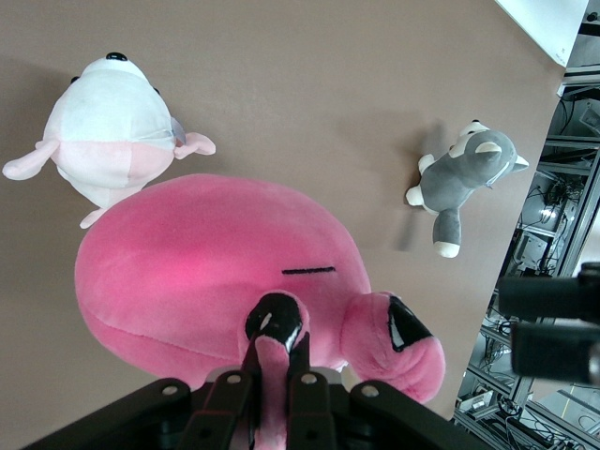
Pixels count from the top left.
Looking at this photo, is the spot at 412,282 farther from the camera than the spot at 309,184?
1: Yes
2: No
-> 1
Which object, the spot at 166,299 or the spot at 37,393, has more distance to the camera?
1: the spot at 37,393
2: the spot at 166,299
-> 1
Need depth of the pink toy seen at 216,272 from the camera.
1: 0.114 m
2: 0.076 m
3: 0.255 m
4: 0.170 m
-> 4
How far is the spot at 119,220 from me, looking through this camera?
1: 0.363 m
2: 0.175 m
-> 2
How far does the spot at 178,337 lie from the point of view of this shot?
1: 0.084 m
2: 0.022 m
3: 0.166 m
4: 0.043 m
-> 3
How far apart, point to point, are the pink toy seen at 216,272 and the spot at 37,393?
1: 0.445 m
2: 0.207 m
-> 1
